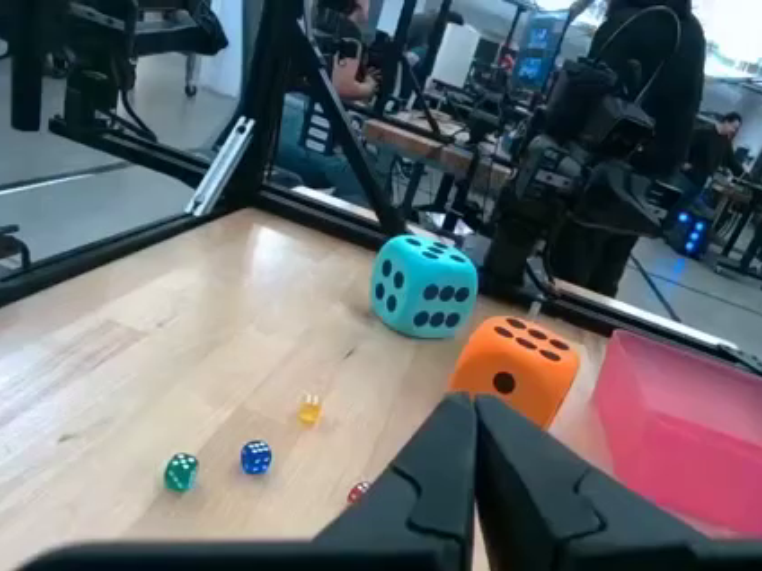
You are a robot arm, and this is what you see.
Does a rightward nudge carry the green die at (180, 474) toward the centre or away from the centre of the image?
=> toward the centre
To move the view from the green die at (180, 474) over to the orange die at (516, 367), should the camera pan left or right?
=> right
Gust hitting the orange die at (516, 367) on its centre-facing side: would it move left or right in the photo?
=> right
